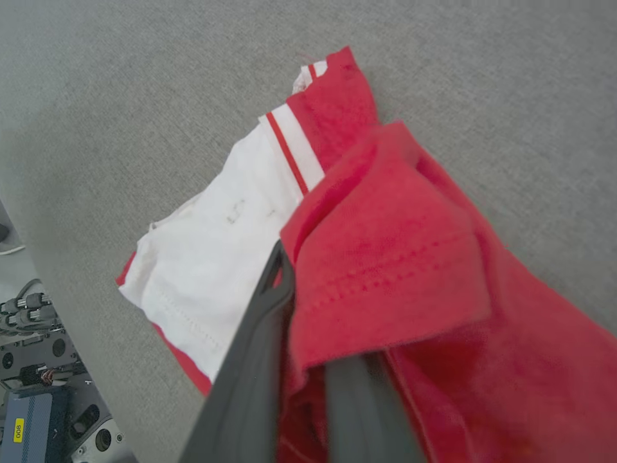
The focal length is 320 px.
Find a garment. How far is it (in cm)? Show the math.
Pixel: (187, 278)
Endpoints: (161, 335), (341, 50)
Size in pixels = sqrt((341 - 161)^2 + (335 - 50)^2) = 337 px
True size ≈ 18.3 cm
Depth = focal length * true size / size in pixels = 320 * 18.3 / 337 = 17.4 cm
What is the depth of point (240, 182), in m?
0.168
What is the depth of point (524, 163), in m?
0.155
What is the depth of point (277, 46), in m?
0.213
